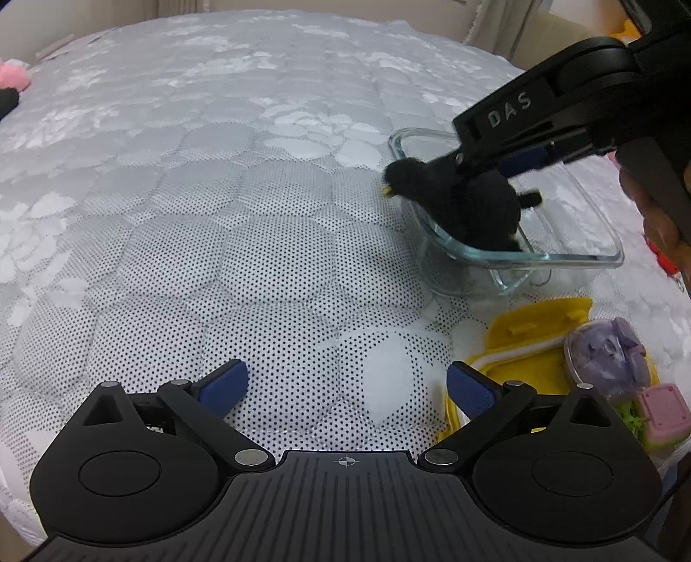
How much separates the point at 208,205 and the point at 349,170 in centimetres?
12.3

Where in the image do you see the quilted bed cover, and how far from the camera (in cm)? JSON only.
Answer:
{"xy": [215, 215], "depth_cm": 21.5}

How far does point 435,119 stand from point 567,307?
0.976 ft

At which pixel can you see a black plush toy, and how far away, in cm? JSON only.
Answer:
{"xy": [480, 207], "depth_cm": 18.0}

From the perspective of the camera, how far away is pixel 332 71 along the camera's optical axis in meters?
0.430

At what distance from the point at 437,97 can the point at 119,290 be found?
494 millimetres

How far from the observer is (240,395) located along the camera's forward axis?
0.132 meters

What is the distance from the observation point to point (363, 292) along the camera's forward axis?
199 millimetres

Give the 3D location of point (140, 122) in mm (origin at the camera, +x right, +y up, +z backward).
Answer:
(-236, 189, -280)

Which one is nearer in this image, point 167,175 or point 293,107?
point 167,175

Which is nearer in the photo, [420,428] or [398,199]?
[420,428]

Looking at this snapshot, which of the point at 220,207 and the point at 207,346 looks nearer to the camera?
the point at 207,346

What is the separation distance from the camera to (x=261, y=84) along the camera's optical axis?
1.195 ft

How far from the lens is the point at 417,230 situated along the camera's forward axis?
0.240 m

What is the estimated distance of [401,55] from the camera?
1.880 feet

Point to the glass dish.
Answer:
(574, 255)

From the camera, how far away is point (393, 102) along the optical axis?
384mm

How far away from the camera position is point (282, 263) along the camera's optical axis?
0.198 meters

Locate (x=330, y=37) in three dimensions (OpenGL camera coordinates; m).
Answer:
(-0.037, 0.591, -0.601)

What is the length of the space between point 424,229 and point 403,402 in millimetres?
96
